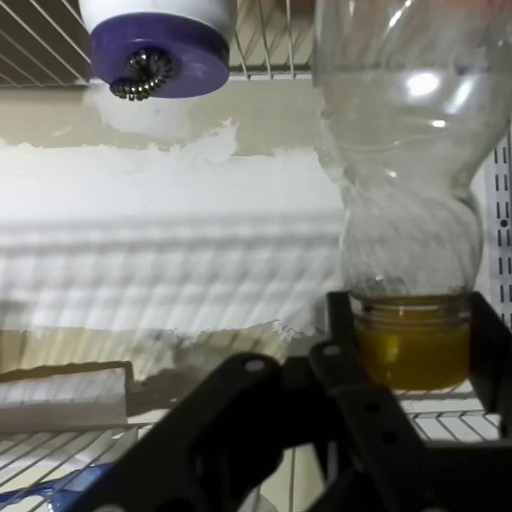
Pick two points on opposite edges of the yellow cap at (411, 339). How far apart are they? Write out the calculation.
Actual size ≈ 2.7 cm
Opposite edges: (411, 390), (412, 297)
Size in pixels = √((412 - 411)² + (390 - 297)²) = 93 px
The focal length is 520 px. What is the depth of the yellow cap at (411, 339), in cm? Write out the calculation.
Distance = focal length × actual size / size in pixels = 520 × 2.7 / 93 = 15.1 cm
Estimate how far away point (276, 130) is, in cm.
61.7
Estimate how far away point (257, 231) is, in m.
0.609
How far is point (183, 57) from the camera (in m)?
0.339
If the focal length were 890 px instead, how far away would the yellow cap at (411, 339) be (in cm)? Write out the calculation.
Distance = focal length × actual size / size in pixels = 890 × 2.7 / 93 = 25.8 cm
